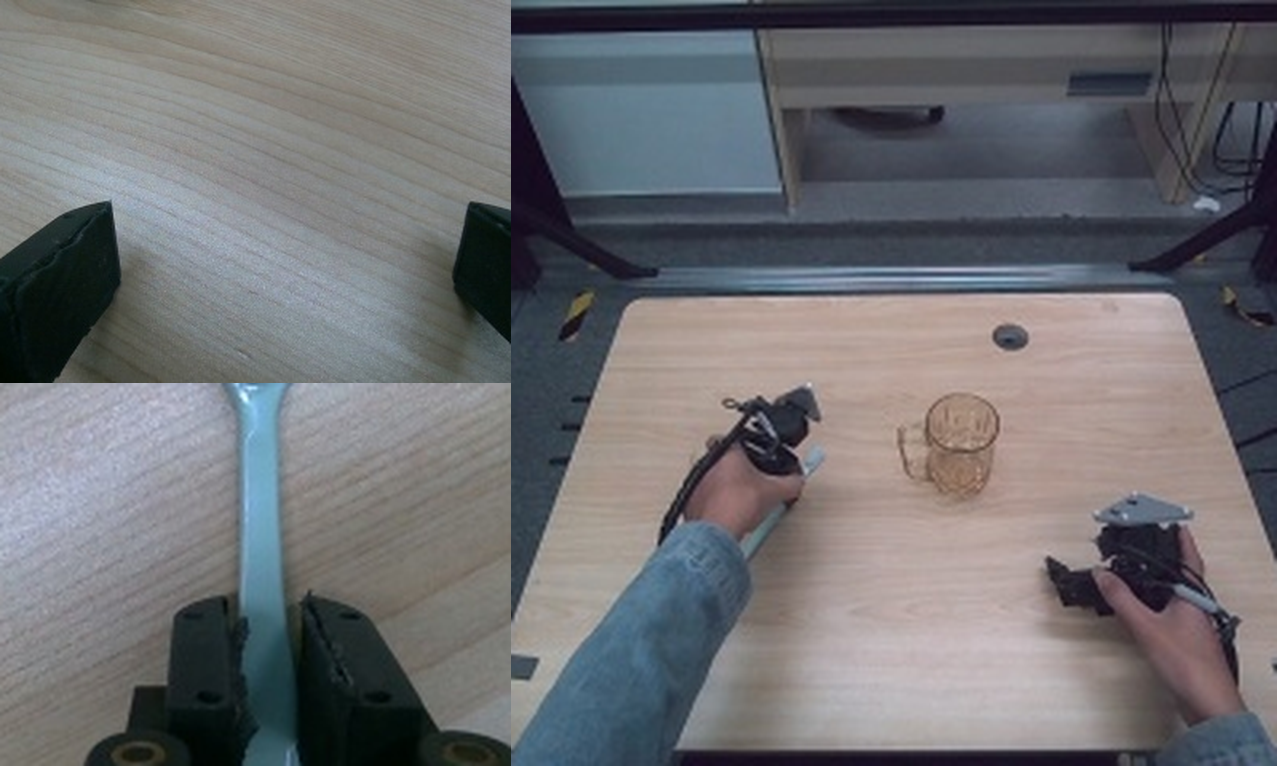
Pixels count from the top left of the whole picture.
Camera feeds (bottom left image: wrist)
Camera distance of the toothbrush located at x=264, y=558, in mm? Leave out the unit. 104
How much deeper does the spot at x=249, y=402 sit in the image than the spot at x=219, y=645, in mm? Leave out the unit. 23
Give the depth of the spot at x=166, y=507 relative to the camera. Answer in mm. Leave out the unit. 107
Estimate how far from the lens the spot at x=297, y=531 is. Answer in mm. Leave out the unit. 109
